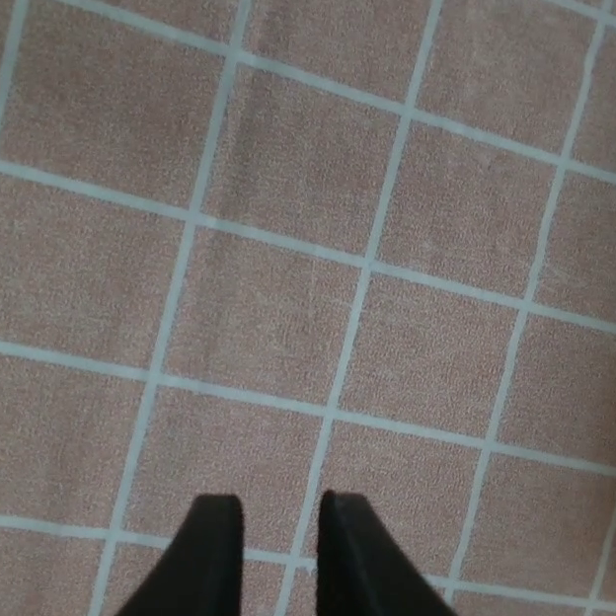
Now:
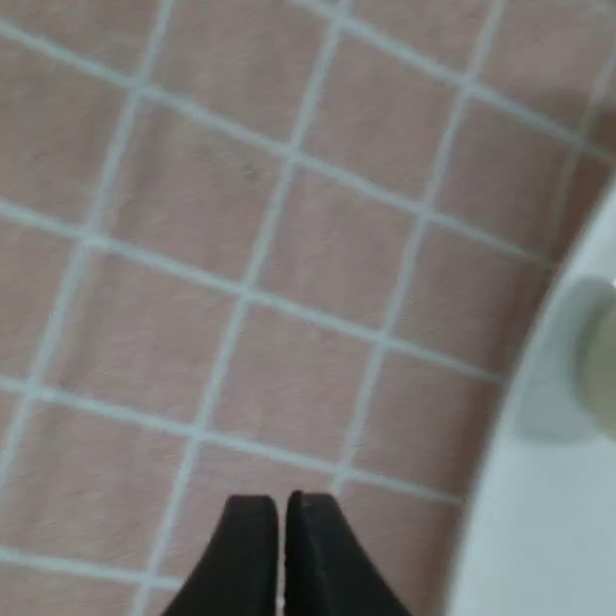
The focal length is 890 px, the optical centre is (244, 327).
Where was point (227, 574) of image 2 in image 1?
on the gripper
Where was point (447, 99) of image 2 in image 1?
out of view
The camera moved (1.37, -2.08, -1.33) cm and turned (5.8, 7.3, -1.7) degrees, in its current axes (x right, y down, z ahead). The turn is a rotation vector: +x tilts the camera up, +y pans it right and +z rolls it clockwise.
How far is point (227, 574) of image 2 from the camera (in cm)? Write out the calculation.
In image 1: it moves with the camera, so can't triangulate
Depth by eye ≈ 9.2 cm
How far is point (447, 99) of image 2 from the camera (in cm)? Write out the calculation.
In image 1: out of view, so can't triangulate
Depth by eye ≈ 27.1 cm
